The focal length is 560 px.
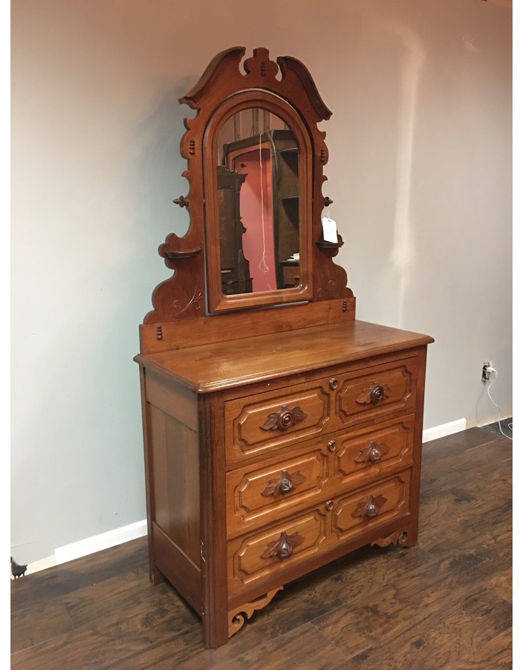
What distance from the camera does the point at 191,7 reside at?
1881mm

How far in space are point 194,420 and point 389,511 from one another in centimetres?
90

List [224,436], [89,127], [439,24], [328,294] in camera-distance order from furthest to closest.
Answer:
[439,24], [328,294], [89,127], [224,436]

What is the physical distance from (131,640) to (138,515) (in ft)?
1.78

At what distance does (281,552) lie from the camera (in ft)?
5.43

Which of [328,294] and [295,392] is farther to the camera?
[328,294]

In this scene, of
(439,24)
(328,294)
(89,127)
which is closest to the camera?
(89,127)

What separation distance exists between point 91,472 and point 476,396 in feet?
7.18

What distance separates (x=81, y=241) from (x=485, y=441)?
230cm

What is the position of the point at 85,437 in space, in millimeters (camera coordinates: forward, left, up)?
(1939, 612, -355)

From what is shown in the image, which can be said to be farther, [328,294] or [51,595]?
[328,294]

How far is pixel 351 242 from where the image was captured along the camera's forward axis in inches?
97.7

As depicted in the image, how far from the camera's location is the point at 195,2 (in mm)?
1889

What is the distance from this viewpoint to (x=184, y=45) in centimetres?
189

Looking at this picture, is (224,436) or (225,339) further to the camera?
(225,339)

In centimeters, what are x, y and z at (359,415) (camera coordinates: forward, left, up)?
(181, -32, -26)

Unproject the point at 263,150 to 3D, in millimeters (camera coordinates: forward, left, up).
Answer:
(1850, -8, 610)

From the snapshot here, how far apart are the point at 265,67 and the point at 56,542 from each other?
174 centimetres

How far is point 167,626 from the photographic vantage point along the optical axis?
5.45 feet

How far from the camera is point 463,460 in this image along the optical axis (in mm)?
2750

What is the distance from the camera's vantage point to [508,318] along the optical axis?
3275mm

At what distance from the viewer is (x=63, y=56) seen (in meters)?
1.70

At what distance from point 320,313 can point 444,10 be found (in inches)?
64.7
